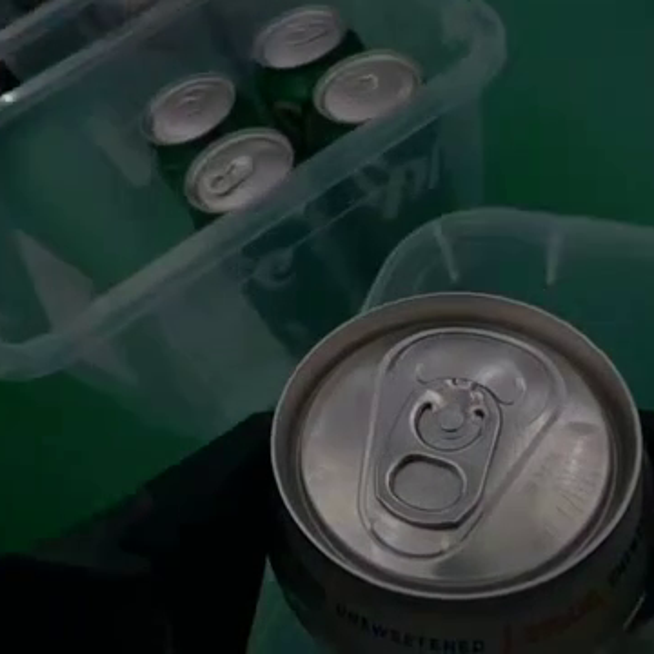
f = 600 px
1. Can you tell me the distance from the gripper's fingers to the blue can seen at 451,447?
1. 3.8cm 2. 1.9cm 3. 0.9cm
2. 1.9cm
